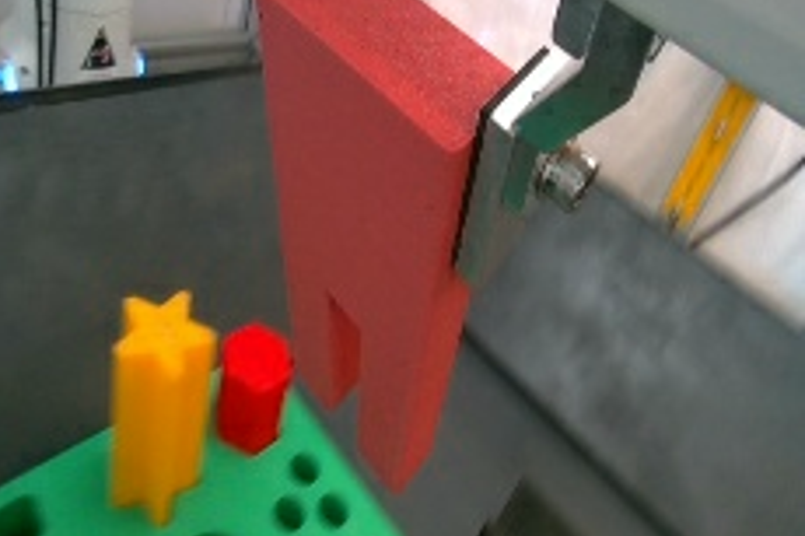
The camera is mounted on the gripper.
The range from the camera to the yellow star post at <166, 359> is 291 mm.
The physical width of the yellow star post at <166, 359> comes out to 54 mm.
